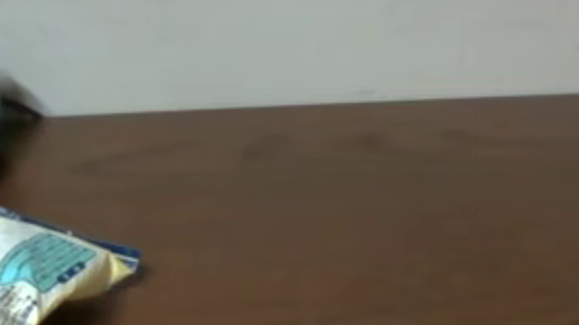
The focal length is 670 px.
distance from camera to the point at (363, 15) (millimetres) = 596
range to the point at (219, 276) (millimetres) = 395
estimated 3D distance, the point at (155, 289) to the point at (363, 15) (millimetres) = 324
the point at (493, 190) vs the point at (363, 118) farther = point at (363, 118)
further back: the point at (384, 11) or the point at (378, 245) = point at (384, 11)
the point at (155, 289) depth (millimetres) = 385
